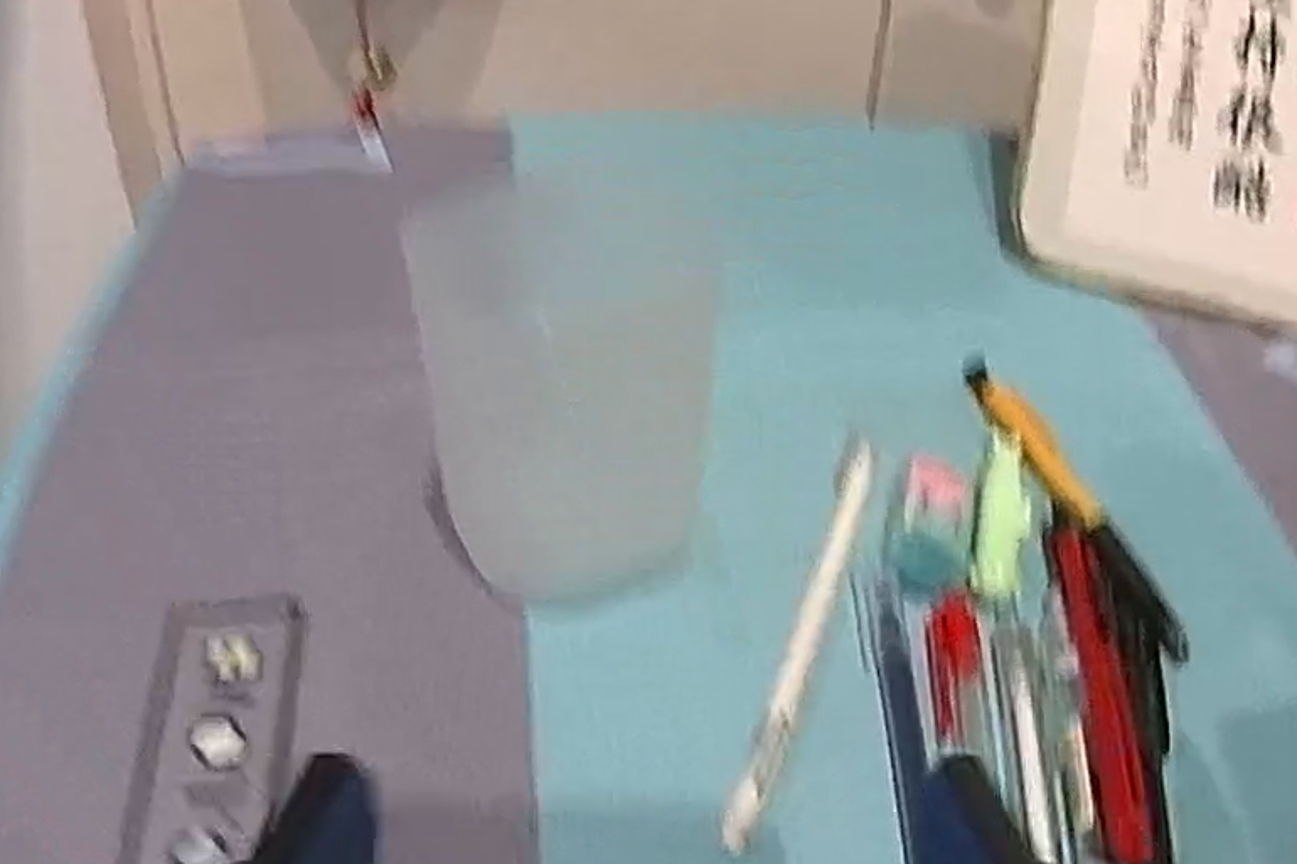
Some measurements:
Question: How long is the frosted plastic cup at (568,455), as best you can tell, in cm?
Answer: My estimate is 10.6 centimeters.

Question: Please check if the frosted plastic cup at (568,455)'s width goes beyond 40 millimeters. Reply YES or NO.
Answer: YES

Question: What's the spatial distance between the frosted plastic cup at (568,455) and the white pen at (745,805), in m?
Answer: Approximately 0.092 meters.

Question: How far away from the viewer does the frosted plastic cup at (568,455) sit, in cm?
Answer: The depth is 23.8 centimeters.

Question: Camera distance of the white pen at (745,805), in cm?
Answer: The camera is 23.6 centimeters from the white pen at (745,805).

